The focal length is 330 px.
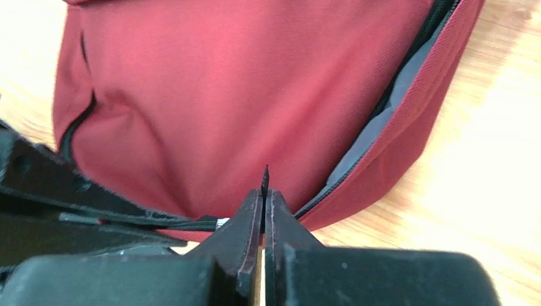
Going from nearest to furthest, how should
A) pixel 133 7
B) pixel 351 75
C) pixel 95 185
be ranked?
pixel 95 185, pixel 351 75, pixel 133 7

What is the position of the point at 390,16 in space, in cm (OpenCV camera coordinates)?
(6.9, -7.9, 19.1)

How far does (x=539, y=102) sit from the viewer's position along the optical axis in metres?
0.195

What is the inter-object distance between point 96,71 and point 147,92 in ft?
0.145

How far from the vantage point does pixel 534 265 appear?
186 millimetres

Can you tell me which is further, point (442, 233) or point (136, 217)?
point (442, 233)

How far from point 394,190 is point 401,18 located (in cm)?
10.7

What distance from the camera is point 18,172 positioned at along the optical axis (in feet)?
0.400

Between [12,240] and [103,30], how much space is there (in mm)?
160

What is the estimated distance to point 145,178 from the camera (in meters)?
0.220

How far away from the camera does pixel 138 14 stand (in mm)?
220

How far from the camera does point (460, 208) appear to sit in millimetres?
203

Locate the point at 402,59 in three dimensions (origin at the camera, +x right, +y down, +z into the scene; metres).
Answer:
(0.076, -0.054, 0.190)

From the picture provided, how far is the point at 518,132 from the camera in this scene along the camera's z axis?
0.197m

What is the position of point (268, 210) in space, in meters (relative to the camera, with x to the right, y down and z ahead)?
(-0.001, 0.021, 0.118)

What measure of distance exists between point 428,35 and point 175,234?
7.45 inches

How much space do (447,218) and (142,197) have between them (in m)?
0.198

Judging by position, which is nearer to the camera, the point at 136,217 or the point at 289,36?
the point at 136,217

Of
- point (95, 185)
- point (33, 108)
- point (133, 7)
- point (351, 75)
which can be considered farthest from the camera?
point (33, 108)

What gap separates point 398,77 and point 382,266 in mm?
177

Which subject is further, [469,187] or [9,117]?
[9,117]

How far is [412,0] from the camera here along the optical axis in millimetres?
191

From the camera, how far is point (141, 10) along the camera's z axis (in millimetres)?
220
